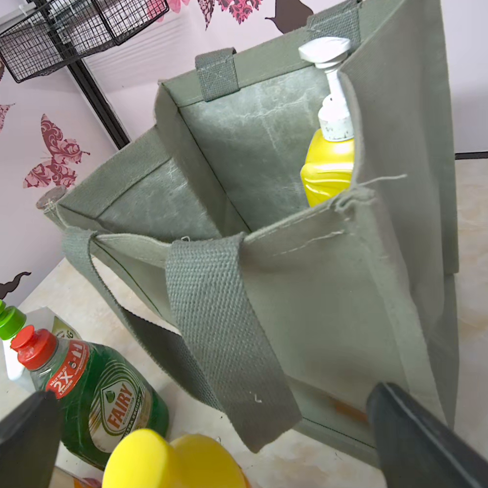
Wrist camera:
planar TCP move to the yellow pump bottle located at 326,173: 84 millimeters right; 5 millimeters up.
the yellow pump bottle located at 326,173 approach depth from the gripper tips: 180 millimeters.
